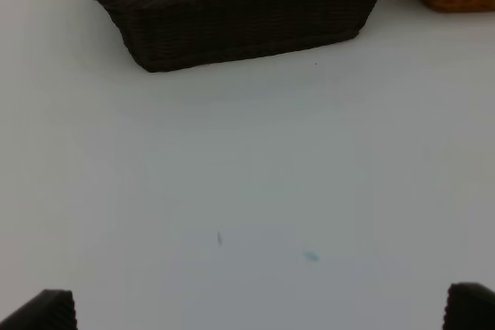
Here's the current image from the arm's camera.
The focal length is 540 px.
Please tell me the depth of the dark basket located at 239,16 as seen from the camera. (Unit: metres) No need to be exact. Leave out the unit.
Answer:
0.50
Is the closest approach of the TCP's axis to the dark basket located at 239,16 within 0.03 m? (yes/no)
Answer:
yes
